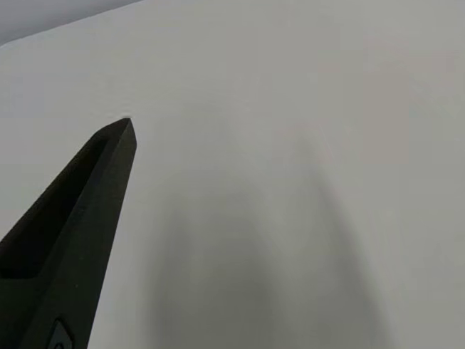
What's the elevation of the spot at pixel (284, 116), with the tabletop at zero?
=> 0.000 meters
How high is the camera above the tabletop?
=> 0.255 meters
